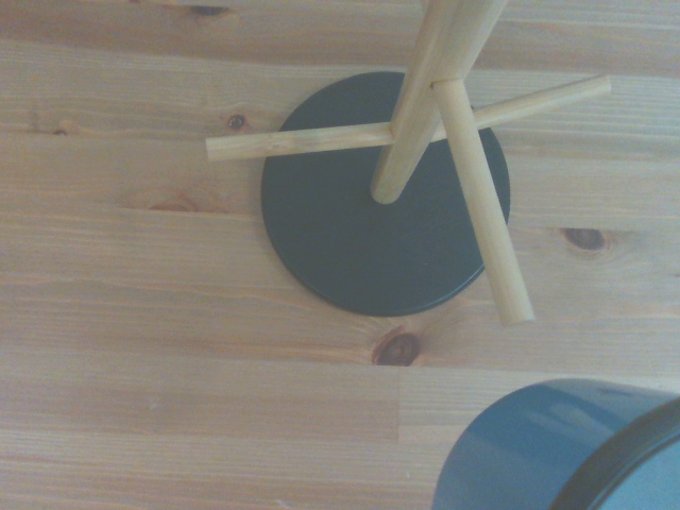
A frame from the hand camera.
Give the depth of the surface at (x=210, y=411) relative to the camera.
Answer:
0.393m
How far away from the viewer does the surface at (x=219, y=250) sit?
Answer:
0.407m
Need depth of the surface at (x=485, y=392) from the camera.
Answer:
0.399m
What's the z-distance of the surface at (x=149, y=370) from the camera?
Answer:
0.396m
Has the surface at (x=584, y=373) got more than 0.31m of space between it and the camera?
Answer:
Yep
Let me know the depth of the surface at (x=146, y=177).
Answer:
0.413m
